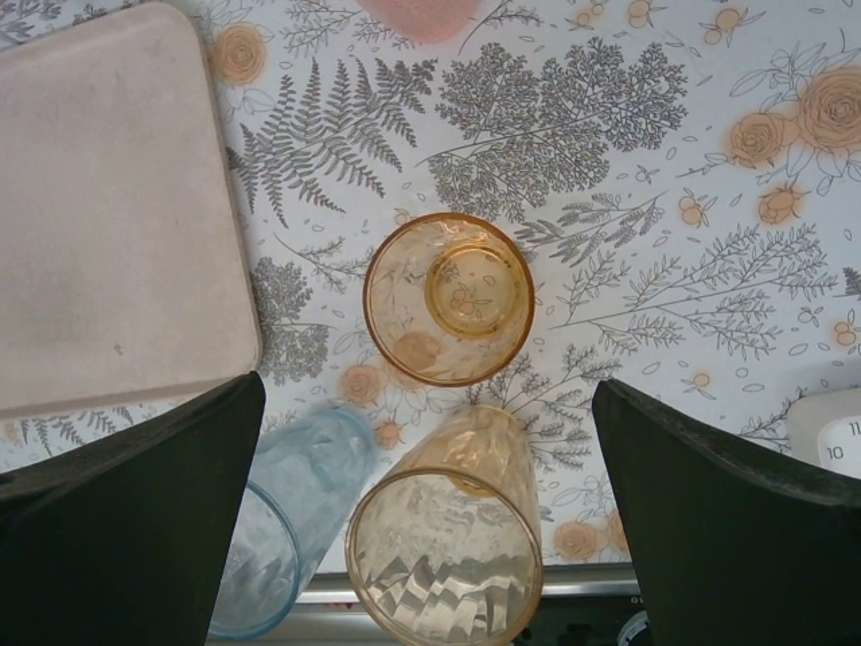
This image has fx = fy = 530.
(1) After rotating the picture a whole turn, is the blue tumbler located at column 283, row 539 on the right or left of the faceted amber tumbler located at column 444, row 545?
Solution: left
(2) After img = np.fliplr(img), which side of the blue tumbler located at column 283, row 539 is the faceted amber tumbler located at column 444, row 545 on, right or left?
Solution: left
